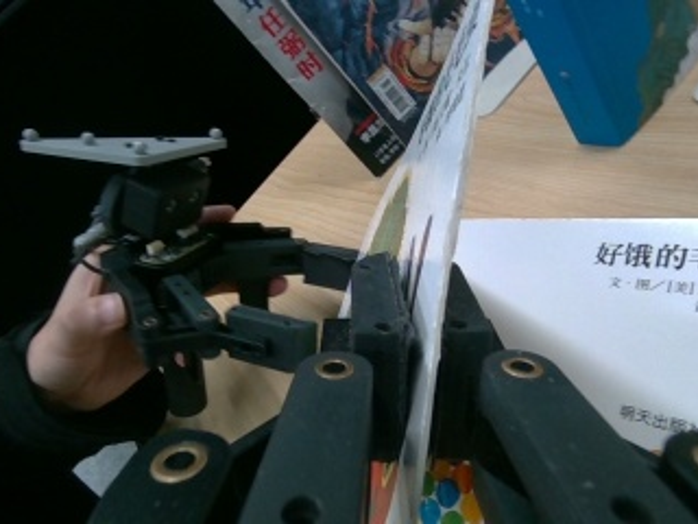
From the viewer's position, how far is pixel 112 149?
0.241 metres

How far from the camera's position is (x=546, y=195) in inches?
9.86

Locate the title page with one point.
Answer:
(662, 317)

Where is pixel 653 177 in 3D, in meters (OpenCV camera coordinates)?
(0.139, -0.038, 0.212)

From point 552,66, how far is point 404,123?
0.160 meters

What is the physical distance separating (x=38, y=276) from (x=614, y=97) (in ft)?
2.827

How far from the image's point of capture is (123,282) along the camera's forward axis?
22.4 cm

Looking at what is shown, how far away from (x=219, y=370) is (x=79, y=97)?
602mm

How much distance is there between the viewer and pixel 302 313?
0.345 metres

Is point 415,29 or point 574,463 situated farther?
point 415,29

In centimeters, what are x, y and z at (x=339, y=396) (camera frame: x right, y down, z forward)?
(-0.1, 1.8, 6.3)

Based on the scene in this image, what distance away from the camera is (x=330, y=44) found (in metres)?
0.347

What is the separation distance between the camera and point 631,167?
8.86 inches

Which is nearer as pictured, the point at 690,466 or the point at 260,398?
the point at 690,466

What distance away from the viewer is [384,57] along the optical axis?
1.173 ft

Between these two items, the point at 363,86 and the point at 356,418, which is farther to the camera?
the point at 363,86

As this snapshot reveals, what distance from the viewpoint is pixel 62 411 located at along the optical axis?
290mm

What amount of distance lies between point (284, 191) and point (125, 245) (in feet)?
0.905
